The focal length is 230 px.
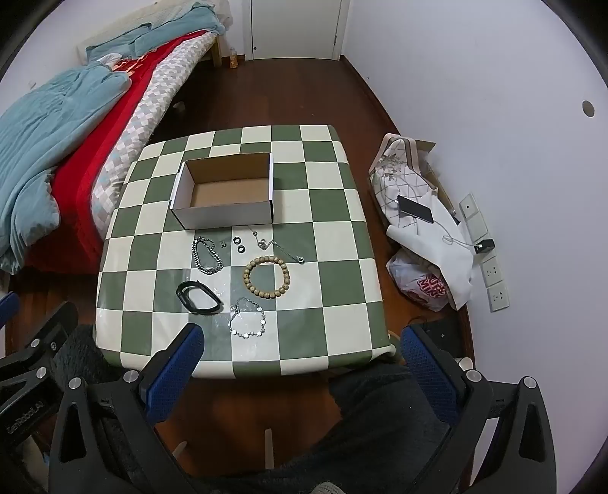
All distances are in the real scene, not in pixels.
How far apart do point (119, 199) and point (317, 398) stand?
0.836 metres

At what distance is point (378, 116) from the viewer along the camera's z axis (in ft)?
4.352

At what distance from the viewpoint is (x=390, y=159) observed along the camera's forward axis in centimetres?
79.7

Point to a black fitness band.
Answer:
[198, 295]

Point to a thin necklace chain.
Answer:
(279, 249)

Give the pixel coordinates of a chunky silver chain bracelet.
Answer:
(207, 255)

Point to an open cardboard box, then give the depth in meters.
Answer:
(224, 217), 0.391 meters

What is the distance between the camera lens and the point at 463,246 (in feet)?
2.172

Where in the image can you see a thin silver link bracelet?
(247, 317)

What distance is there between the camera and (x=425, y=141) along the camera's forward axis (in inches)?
29.73

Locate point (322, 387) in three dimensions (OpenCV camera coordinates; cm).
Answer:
(6.7, 44.0, 71.1)

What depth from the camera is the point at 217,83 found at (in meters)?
1.410

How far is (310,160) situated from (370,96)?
1.370 metres

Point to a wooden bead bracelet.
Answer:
(267, 276)

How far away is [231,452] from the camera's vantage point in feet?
1.901

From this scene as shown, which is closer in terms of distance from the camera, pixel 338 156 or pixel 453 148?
pixel 338 156

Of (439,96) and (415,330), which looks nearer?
(415,330)

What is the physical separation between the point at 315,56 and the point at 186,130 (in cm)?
157.5

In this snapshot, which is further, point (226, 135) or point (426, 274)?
point (426, 274)

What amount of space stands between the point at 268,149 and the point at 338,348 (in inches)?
17.63

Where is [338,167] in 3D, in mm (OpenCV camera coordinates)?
(81, -203, 496)

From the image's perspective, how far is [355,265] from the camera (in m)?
0.408

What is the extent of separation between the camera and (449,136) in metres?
0.737
